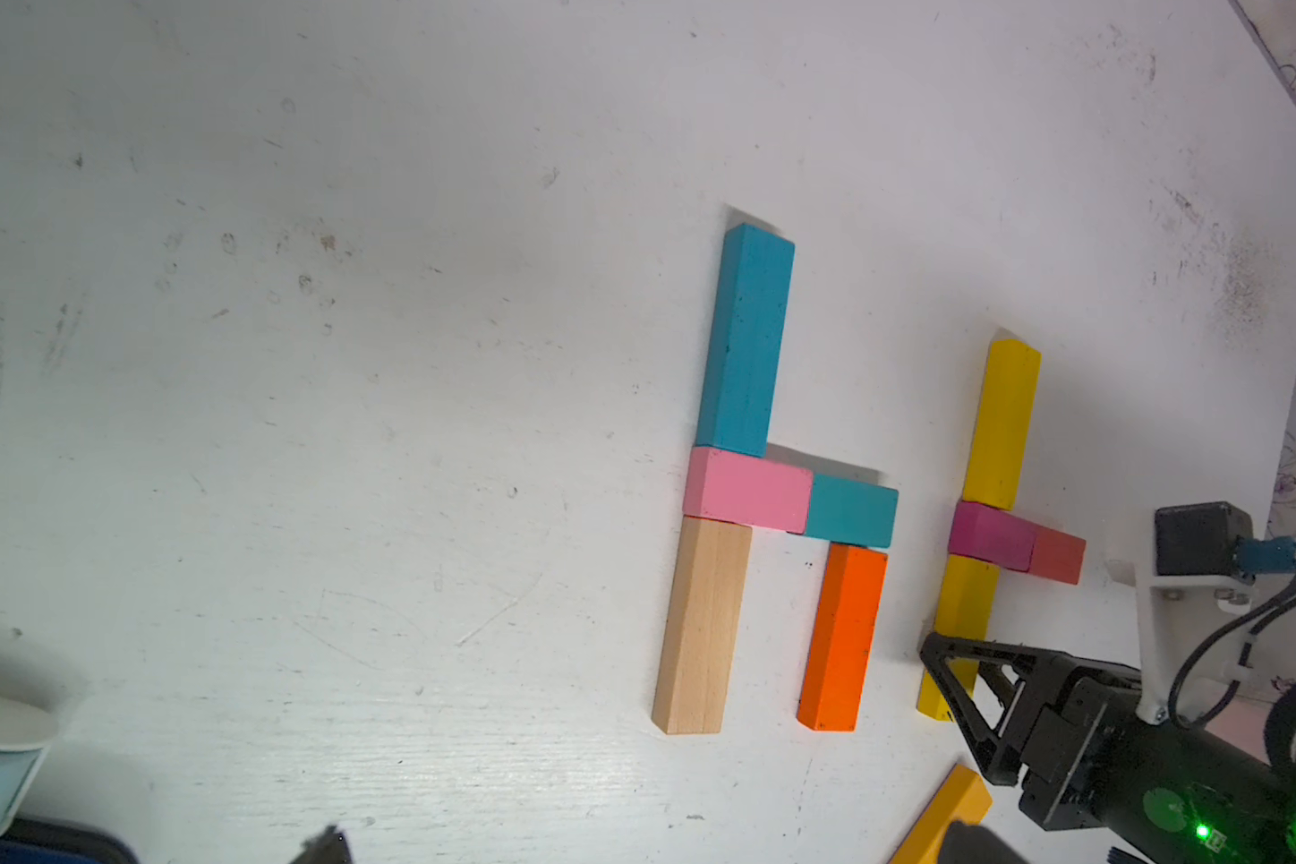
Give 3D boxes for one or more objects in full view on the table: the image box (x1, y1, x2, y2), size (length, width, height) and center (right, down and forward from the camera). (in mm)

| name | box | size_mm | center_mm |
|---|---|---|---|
| pink wooden block | [683, 447, 813, 534] | [61, 28, 15] | [44, 27, 271] |

